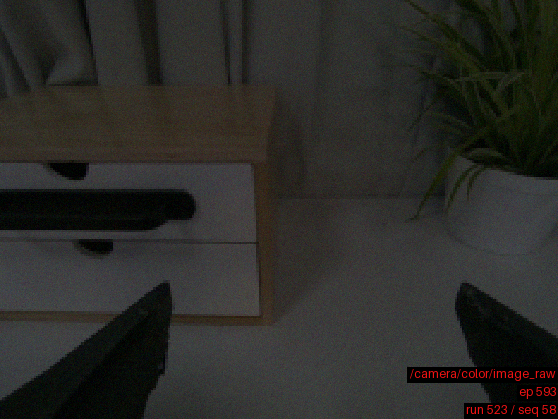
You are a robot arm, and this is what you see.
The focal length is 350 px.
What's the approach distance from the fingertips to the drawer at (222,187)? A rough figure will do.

The forward offset of the drawer at (222,187) from the gripper's fingertips along the gripper's pointing direction is 19 cm.

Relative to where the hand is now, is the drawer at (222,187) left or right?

Measured against the claw, the drawer at (222,187) lies left.

